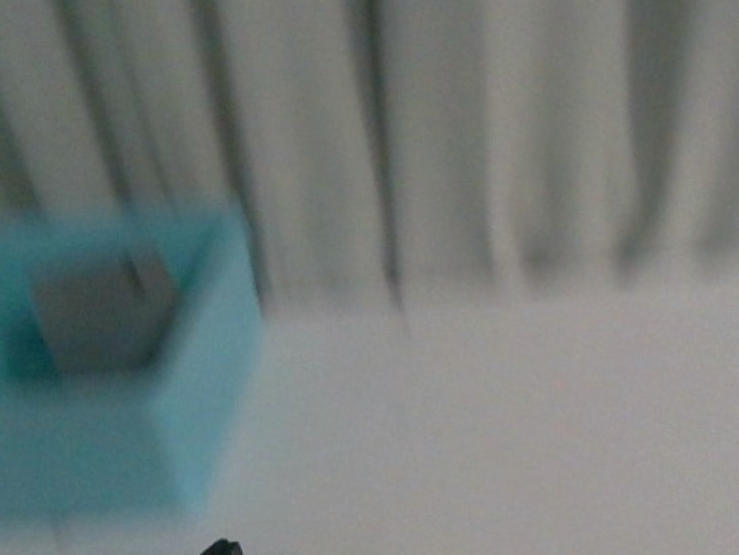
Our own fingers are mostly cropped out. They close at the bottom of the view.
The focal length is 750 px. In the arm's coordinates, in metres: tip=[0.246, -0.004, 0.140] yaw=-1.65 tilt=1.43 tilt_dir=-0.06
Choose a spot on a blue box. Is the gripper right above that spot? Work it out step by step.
Blue box: at (160, 448)
Going straight down, the gripper lands: below the picture
Gap right in the picture ≈ -0.189 m
Gap up in the picture ≈ 0.236 m
Picture right, in the arm's axes = (cos(yaw), sin(yaw)) = (cos(-1.65), sin(-1.65)) = (-0.079, -0.997)
Picture up, in the arm's axes = (-sin(yaw), cos(yaw)) = (0.997, -0.079)
Move = gap right × picture right + gap up × picture up = -0.189 × (-0.079, -0.997) + 0.236 × (0.997, -0.079) = (0.250, 0.170) m
Goal = tip + move = (0.246, -0.004) + (0.250, 0.170) = (0.496, 0.166) m
Distance to move = √(0.250² + 0.170²) = 0.302 m
Lined up (within 0.02 m)? 0.302 ≥ 0.02, so no
